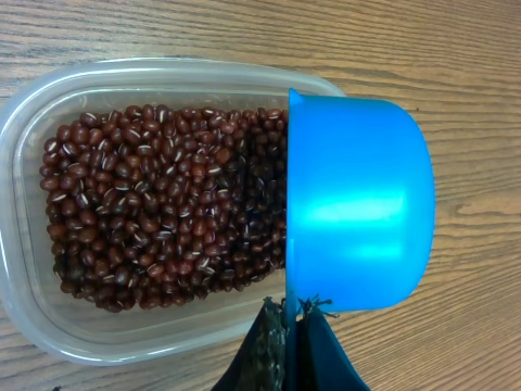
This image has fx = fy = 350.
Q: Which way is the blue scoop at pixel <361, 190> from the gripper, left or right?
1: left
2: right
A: 2
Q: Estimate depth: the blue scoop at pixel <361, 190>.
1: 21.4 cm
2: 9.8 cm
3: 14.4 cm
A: 2
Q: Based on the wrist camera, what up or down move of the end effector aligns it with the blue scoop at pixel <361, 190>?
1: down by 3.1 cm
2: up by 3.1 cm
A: 2
